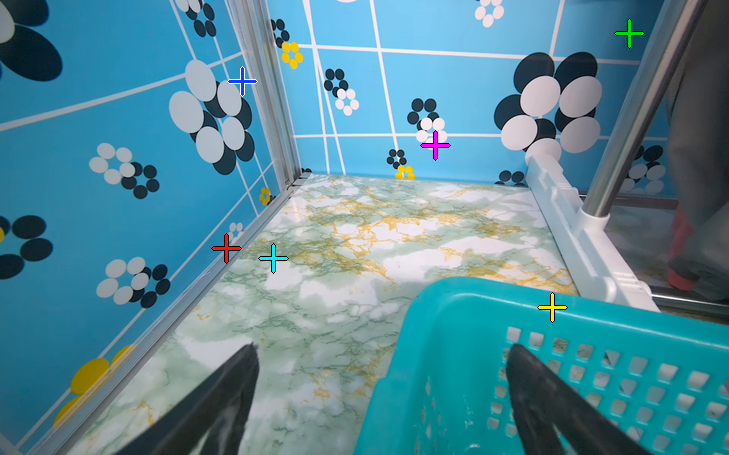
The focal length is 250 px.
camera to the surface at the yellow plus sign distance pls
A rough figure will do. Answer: 12 centimeters.
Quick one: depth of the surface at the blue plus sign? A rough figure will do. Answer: 41 centimeters.
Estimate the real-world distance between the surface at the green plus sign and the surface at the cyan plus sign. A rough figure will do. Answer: 55 centimeters.
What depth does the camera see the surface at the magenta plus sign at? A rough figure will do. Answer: 47 centimeters.
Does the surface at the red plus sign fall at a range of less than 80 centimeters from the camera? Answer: Yes.
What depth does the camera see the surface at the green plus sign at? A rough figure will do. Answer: 35 centimeters.
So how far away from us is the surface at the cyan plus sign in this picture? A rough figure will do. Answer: 31 centimeters.
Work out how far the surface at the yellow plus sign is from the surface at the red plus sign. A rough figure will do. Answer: 42 centimeters.
